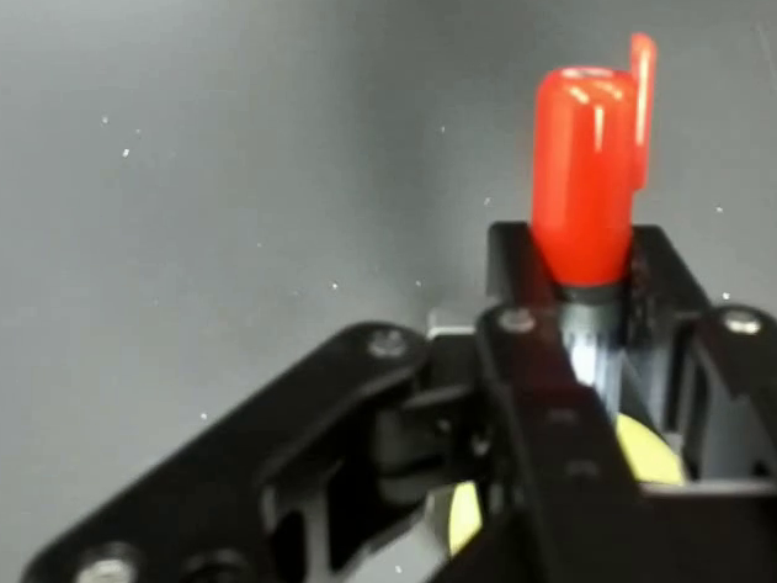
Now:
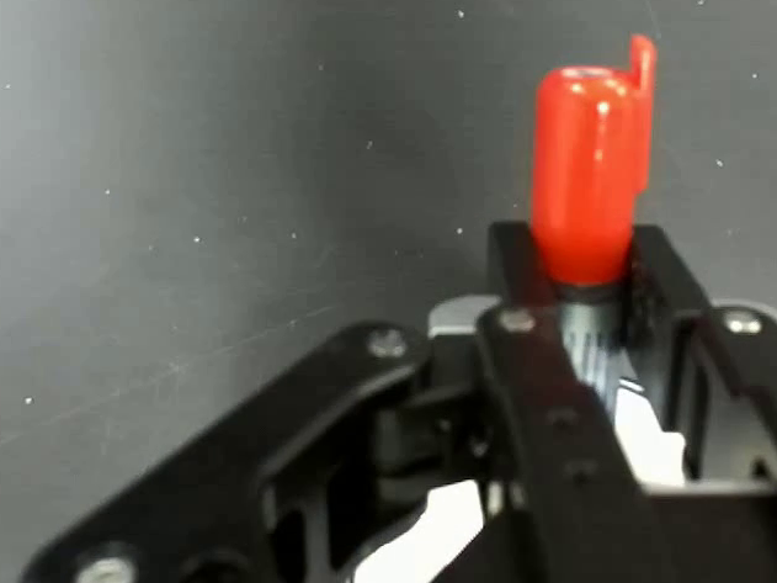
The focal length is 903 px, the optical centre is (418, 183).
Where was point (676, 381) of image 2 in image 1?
on the gripper
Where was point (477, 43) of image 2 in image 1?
hidden
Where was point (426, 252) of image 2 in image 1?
hidden
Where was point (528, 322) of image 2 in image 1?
on the gripper
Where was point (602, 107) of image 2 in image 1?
moved
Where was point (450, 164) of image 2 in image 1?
hidden
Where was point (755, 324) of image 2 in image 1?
on the gripper
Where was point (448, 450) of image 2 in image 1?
on the gripper
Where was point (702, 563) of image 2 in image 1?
on the gripper
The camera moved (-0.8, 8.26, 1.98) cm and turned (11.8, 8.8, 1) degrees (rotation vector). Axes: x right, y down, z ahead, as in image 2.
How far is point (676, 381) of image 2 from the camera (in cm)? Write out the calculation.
Same point in image 1: it moves with the camera, so can't triangulate
Estimated depth ≈ 13.8 cm
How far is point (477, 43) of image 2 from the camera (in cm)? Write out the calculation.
Same point in image 1: hidden, so can't triangulate
Estimated depth ≈ 29.9 cm
